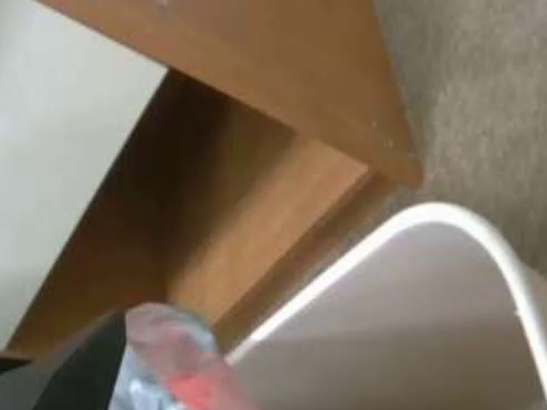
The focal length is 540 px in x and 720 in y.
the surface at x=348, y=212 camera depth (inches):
22.0
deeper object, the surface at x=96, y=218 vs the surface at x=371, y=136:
surface at x=96, y=218
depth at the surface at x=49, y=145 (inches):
15.8
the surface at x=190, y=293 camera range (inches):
28.1
